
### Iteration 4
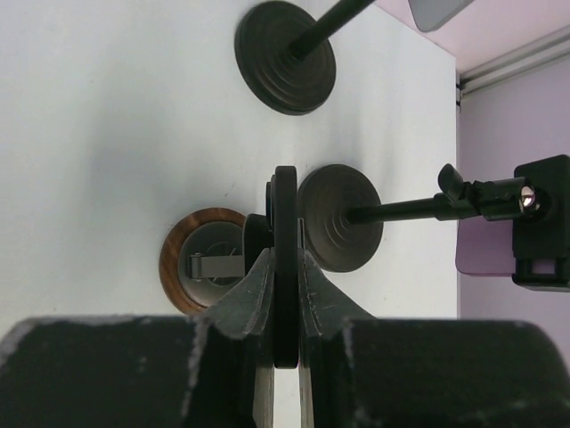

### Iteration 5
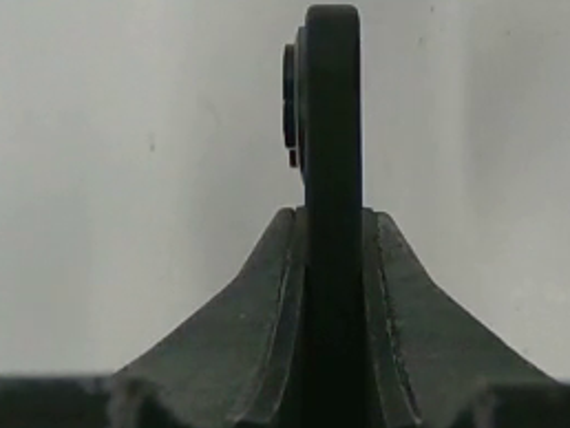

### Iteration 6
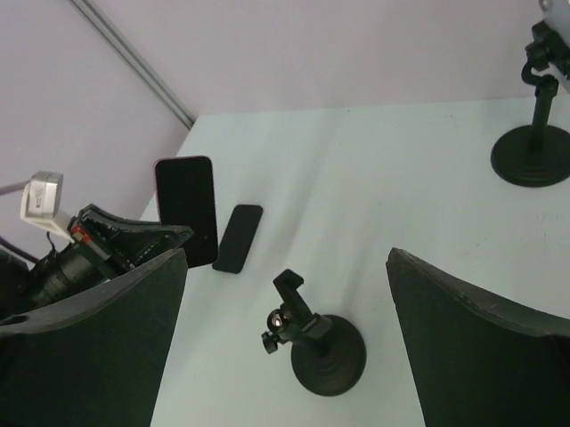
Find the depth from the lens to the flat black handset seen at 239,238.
I'd estimate 69.7 centimetres.

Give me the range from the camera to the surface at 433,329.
The camera is 10.3 centimetres from the surface at 433,329.

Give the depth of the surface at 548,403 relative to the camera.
I'd estimate 6.1 centimetres.

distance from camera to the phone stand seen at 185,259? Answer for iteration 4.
Close to 26.9 centimetres.

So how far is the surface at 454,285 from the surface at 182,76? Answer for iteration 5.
It comes to 17.9 centimetres.

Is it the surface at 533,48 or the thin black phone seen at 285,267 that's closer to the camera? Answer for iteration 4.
I'd say the thin black phone seen at 285,267.

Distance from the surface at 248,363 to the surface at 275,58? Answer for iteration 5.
Straight line: 36.6 centimetres.

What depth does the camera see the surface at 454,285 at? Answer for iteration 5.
It's 41.8 centimetres away.

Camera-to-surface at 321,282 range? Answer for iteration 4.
Close to 10.3 centimetres.

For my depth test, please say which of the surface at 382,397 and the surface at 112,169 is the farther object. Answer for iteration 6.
The surface at 112,169 is the farther one.

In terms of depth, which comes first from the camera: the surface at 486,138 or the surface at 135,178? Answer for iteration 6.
The surface at 486,138 is nearer the lens.

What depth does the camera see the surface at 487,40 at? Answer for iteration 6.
52.8 centimetres, roughly.

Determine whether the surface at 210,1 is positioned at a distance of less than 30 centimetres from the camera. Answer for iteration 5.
no

